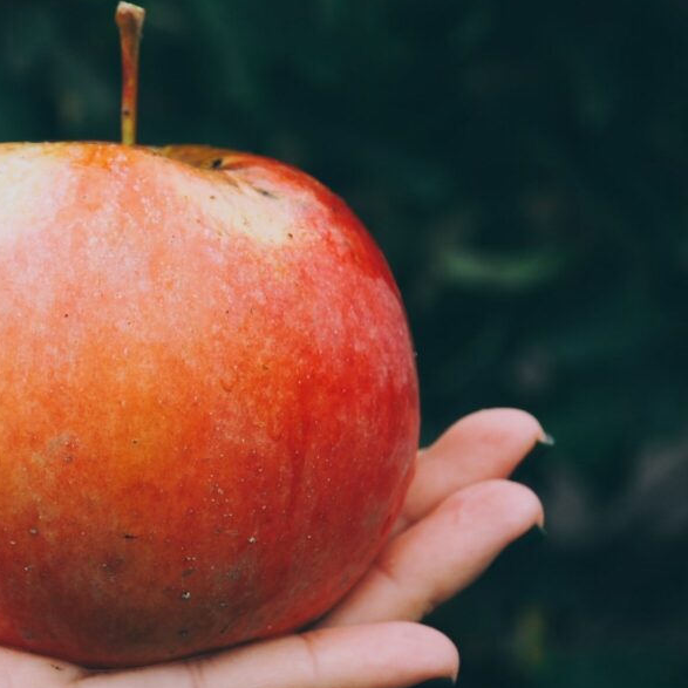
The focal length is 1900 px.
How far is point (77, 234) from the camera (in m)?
0.27
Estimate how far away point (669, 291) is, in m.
0.42
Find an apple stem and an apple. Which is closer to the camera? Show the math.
Apple stem: pixel (130, 66), depth ≈ 29.5 cm
Apple: pixel (116, 393), depth ≈ 26.5 cm
Comparison: 26.5 < 29.5
Closer: apple
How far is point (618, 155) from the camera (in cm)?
42.2
